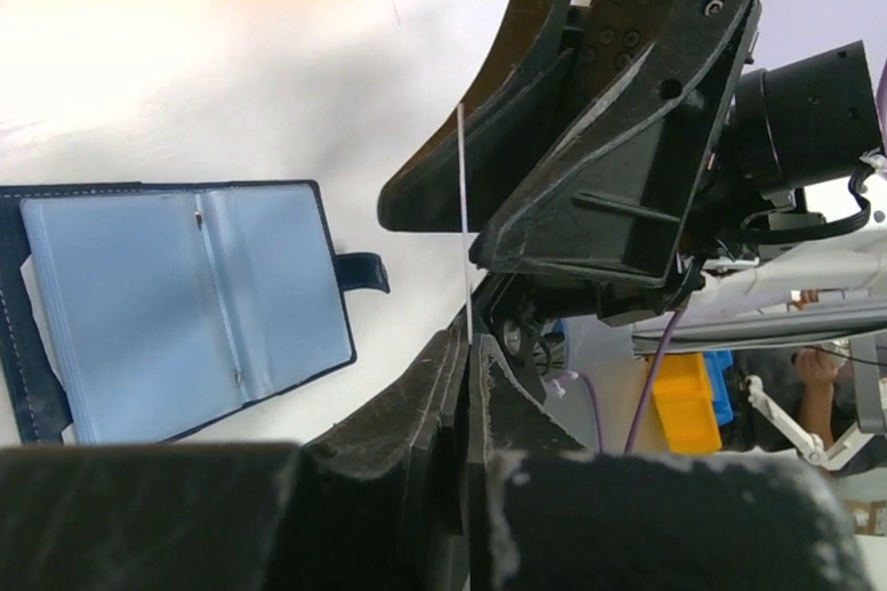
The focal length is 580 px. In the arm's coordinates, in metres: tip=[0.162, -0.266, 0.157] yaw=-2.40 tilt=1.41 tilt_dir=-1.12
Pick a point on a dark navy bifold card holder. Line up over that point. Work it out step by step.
Dark navy bifold card holder: pixel (188, 278)
Where the gripper would land: (145, 384)
Gap right in the image ≈ 0.007 m
Gap up in the image ≈ 0.045 m
Image right, in the arm's axes = (cos(yaw), sin(yaw)) = (cos(-2.40), sin(-2.40)) = (-0.737, -0.675)
Image up, in the arm's axes = (-sin(yaw), cos(yaw)) = (0.675, -0.737)
Move = gap right * image right + gap up * image up = 0.007 * (-0.737, -0.675) + 0.045 * (0.675, -0.737) = (0.025, -0.038) m
Goal = tip + move = (0.162, -0.266) + (0.025, -0.038) = (0.187, -0.304) m
Length of the move = sqrt(0.025^2 + (-0.038)^2) = 0.045 m
Already lined up (within 0.02 m)? 0.045 >= 0.02, so no
